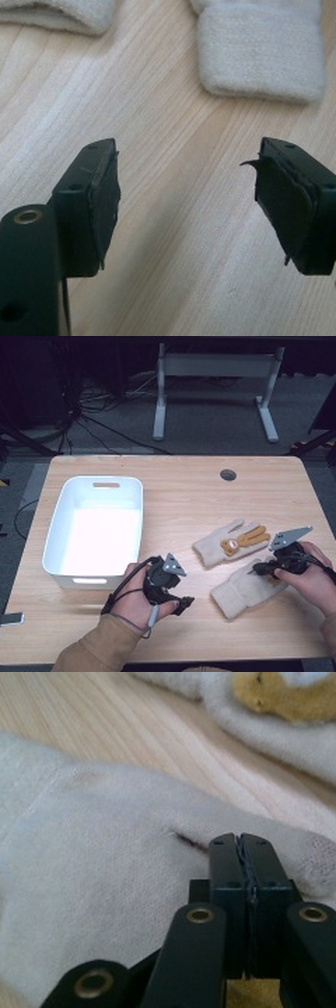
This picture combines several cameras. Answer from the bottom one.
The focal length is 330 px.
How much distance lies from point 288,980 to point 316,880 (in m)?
0.035

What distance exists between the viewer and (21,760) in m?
0.133

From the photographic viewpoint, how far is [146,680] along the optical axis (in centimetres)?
15.5

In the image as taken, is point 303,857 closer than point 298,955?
No

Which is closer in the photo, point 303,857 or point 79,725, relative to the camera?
point 303,857

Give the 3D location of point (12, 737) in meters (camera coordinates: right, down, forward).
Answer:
(-0.065, -0.043, 0.147)

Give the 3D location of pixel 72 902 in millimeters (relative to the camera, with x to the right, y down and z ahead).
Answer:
(-28, 19, 101)

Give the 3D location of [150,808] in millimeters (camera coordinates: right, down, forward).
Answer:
(-5, -10, 111)

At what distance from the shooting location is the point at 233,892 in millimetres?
75

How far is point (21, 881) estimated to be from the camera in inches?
4.16

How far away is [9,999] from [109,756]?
9.7 centimetres

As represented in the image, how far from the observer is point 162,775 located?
124 mm

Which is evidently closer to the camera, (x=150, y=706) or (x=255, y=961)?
(x=255, y=961)

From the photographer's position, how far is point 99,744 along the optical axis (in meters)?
0.149

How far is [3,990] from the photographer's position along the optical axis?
11.2cm

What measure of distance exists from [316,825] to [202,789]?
0.157 feet

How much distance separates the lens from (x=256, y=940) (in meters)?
0.075

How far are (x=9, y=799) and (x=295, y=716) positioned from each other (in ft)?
0.352

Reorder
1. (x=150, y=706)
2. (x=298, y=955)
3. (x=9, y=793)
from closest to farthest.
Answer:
1. (x=298, y=955)
2. (x=9, y=793)
3. (x=150, y=706)

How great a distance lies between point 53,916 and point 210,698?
102mm

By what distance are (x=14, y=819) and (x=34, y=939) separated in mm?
39

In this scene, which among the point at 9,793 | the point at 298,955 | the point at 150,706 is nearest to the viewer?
the point at 298,955

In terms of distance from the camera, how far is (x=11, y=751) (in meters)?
0.142
